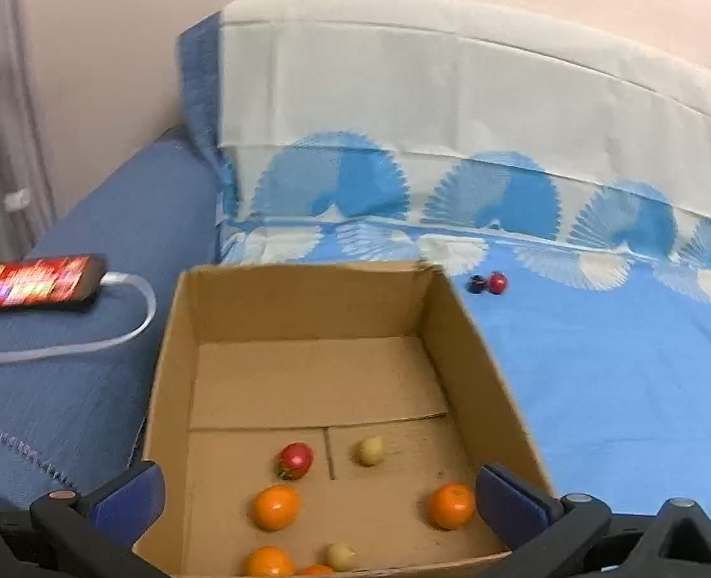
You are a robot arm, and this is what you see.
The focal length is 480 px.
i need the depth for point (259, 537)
13.7 in.
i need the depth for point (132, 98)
36.0 in.
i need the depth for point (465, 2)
28.8 in.
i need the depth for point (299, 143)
30.9 in.
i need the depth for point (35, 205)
34.7 in.
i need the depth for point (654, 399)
21.5 in.
